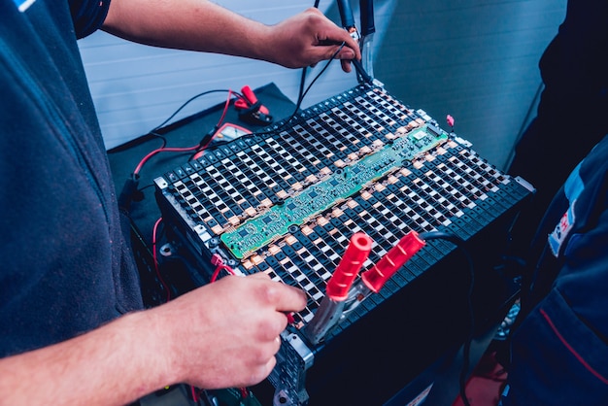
please estimate depth for the green circuit board
Answer in a sentence.
The distance from the camera to the green circuit board comes out to 92.1 cm.

